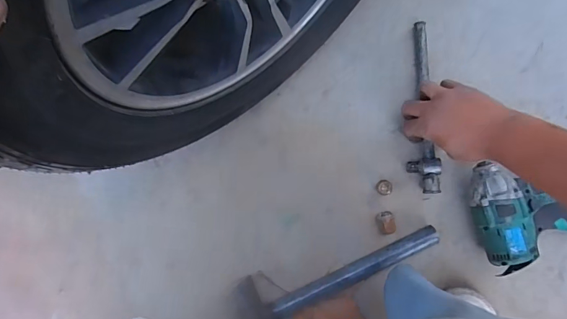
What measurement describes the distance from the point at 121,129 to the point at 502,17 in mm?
515

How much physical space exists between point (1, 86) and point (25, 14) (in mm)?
39

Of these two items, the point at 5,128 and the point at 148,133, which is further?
the point at 148,133

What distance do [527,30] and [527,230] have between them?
0.893 ft

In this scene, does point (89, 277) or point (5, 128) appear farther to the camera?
point (89, 277)

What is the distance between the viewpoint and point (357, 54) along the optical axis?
56.1cm

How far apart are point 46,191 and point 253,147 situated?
0.33m

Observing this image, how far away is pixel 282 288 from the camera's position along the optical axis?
0.55 metres

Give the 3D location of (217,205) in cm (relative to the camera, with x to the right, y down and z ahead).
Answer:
(-9.8, 6.9, 58.1)

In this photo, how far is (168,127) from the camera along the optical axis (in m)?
0.39

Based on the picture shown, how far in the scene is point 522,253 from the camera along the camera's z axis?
1.493 feet

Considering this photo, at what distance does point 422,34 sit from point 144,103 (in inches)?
15.25

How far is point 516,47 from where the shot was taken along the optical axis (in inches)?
20.71

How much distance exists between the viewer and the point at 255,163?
574 millimetres

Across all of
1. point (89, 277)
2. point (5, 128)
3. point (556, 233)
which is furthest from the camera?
point (89, 277)

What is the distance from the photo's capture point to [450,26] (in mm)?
533

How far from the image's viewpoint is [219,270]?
57.0 cm

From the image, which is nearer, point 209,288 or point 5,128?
point 5,128

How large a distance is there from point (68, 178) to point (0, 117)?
423mm

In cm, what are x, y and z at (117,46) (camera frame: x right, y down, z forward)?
(-12.6, -8.6, 29.5)

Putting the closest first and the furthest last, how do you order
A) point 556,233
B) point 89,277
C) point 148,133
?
point 148,133, point 556,233, point 89,277

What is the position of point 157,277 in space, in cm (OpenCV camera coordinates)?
(-19.0, 17.7, 58.7)

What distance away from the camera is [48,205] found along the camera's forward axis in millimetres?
602
